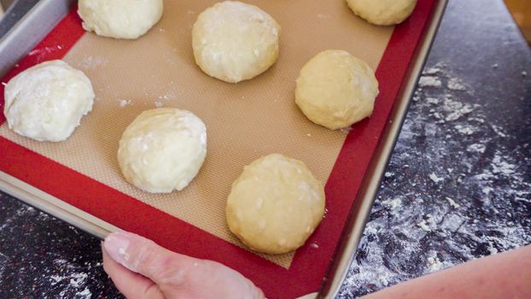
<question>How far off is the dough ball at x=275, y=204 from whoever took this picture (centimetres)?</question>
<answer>Approx. 52.3 centimetres</answer>
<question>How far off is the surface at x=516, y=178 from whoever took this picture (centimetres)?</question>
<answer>Approx. 62.2 centimetres</answer>
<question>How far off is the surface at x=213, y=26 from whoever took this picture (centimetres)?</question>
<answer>Approx. 59.7 centimetres</answer>
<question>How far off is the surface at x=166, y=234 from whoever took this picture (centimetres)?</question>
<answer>Approx. 53.1 centimetres</answer>
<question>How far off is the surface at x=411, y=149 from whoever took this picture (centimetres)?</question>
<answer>Approx. 63.6 centimetres</answer>
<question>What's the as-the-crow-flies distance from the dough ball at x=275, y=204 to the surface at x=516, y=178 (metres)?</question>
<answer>Approx. 0.233 metres</answer>
